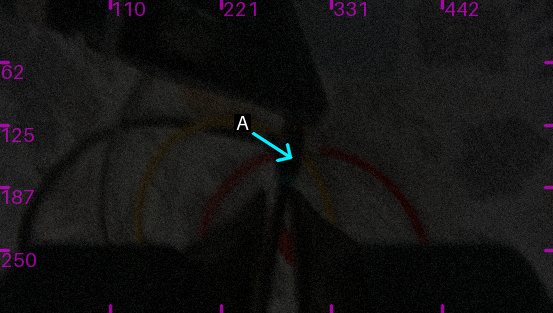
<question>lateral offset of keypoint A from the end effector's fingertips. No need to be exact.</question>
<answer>right: 6 mm</answer>
